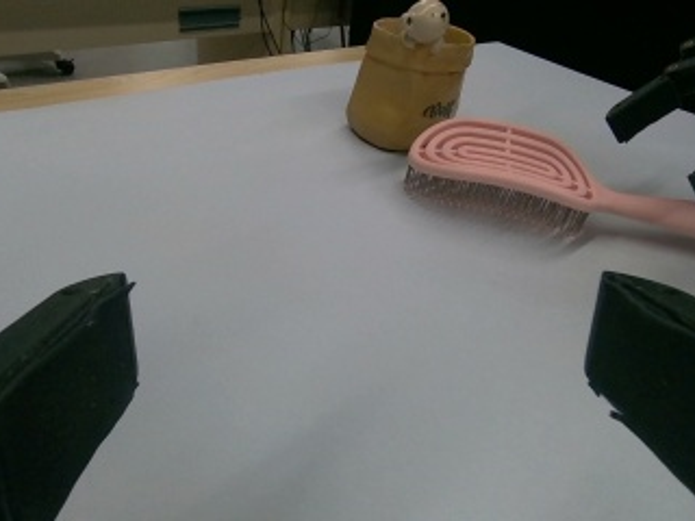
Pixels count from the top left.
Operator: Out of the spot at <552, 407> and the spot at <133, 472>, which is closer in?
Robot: The spot at <133, 472>
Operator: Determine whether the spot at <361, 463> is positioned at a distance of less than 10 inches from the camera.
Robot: Yes
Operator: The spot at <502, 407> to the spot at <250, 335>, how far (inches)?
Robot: About 4.2 inches
